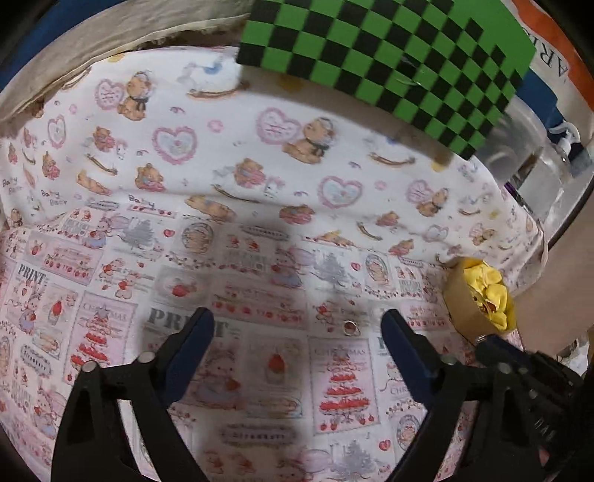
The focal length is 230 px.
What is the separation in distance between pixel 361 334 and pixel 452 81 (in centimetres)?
19.4

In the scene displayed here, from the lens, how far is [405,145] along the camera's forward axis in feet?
0.468

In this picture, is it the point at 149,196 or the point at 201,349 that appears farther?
the point at 149,196

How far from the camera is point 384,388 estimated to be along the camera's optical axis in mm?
143

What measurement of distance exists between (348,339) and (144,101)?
0.755 feet

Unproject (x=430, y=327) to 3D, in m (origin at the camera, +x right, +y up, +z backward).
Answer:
(0.139, -0.082, -0.196)

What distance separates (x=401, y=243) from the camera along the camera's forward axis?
234 mm

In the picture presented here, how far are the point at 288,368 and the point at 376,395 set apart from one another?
74 millimetres

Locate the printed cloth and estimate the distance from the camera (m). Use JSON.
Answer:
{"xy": [260, 156], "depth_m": 0.148}

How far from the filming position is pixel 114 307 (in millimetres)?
115

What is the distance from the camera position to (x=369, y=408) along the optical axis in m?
0.130

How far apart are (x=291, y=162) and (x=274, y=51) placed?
81 mm

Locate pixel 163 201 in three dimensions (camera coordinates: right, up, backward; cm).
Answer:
(-11.9, 4.2, -17.9)

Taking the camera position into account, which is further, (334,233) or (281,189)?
(334,233)

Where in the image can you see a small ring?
(350, 327)

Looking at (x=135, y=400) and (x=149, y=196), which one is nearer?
(x=135, y=400)

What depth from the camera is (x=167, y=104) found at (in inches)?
4.33

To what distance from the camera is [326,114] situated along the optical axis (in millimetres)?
127

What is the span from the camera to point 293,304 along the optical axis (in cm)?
16.8
